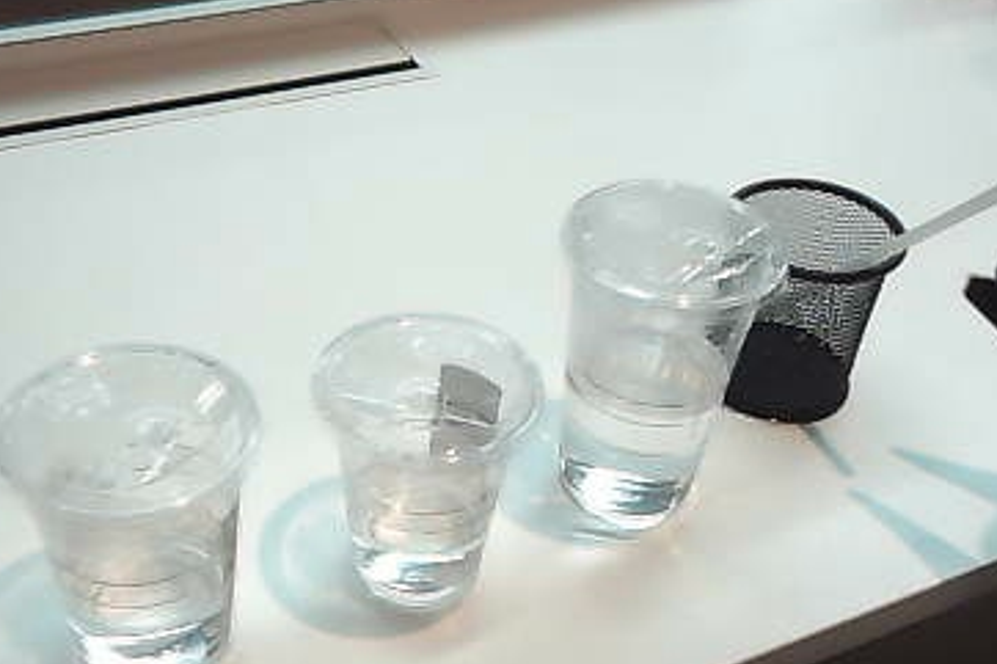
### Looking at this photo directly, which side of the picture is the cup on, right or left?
Left

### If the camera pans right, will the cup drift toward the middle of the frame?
No

